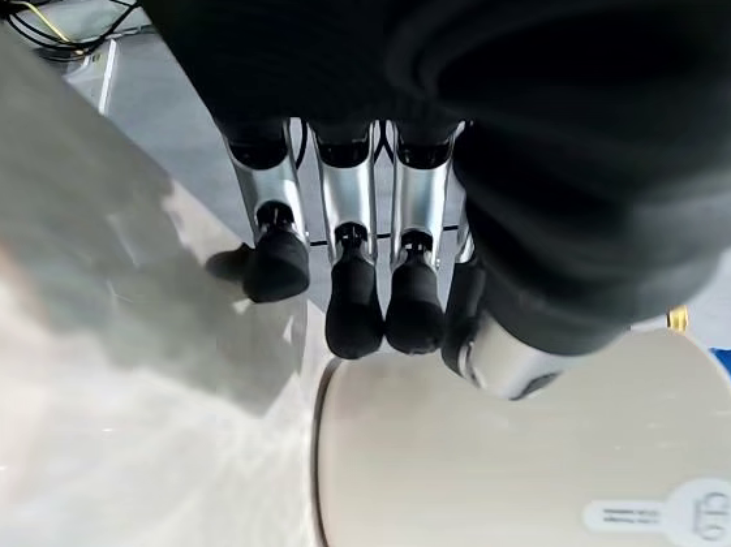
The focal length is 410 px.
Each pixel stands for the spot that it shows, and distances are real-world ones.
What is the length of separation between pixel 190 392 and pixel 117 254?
3.2cm

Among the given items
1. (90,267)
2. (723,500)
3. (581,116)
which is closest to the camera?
(581,116)

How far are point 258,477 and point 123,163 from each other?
0.087m

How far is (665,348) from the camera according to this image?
14.0 centimetres

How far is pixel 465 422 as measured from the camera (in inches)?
5.91

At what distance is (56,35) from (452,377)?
88.7cm

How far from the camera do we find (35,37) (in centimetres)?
72.2

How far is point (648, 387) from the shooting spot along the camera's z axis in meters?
0.135

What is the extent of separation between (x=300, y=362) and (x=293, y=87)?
116 mm

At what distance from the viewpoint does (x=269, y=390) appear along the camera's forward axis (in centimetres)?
13.2

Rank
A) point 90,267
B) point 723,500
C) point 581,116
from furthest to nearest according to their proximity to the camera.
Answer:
point 723,500
point 90,267
point 581,116

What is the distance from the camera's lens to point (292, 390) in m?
0.152

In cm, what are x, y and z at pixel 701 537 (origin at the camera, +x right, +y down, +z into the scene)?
(11.1, 8.8, 12.2)

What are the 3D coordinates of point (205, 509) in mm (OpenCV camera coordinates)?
(-33, 50, 85)

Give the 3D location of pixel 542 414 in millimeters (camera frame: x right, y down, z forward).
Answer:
(65, 52, 143)

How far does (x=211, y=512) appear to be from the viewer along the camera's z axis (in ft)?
0.290

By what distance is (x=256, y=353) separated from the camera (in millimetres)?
127

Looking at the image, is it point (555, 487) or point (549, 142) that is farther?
point (555, 487)

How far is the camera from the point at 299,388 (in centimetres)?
15.9

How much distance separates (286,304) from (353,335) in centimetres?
4.2

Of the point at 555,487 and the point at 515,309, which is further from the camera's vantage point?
the point at 555,487

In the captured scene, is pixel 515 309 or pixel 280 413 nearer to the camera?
pixel 515 309

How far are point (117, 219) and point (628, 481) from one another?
0.166 m
